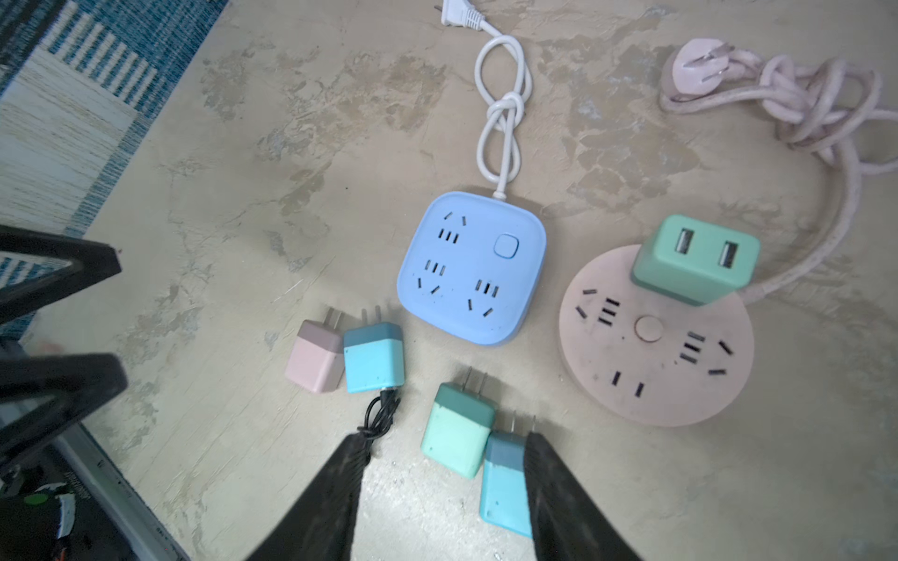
- Suppose a tracker confused the two and placed the round pink power strip at (651, 359) at the two-tone blue cube charger plug at (503, 485)'s location. In the image, is its error toward the right or left?
Options: right | left
- left
- For a vector drawn from the round pink power strip at (651, 359) to the square blue power strip at (471, 267) in image coordinates, does its horizontal component point right or left?
Options: left | right
- left
- Suppose a fan blew on the green two-port charger plug at (695, 262) from the side that faces the centre of the picture. Which way would it get pushed, left or right?
Options: right | left
- right
- Would a robot be mistaken if it reported that the green two-port charger plug at (695, 262) appears left of the two-tone blue cube charger plug at (503, 485) in the camera image?
Options: yes | no
- yes
